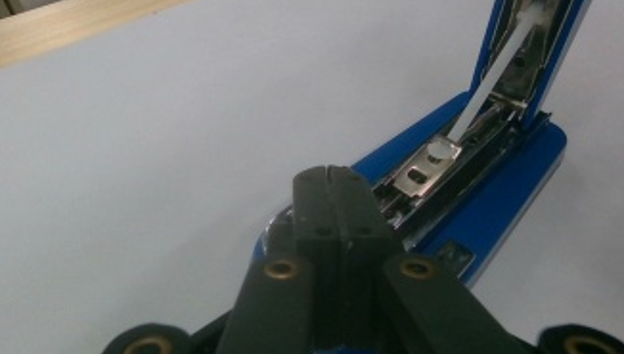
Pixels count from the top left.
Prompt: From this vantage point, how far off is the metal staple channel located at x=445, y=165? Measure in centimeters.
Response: 12.5 centimeters.

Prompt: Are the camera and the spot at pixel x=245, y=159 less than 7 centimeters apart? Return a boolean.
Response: False

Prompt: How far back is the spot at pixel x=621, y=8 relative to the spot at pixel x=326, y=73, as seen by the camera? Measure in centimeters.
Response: 6.1 centimeters.

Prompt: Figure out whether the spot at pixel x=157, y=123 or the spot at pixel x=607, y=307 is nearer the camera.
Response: The spot at pixel x=607, y=307.

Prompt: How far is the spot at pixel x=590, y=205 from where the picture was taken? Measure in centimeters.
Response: 16.2 centimeters.

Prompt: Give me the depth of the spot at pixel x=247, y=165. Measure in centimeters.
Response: 16.6 centimeters.

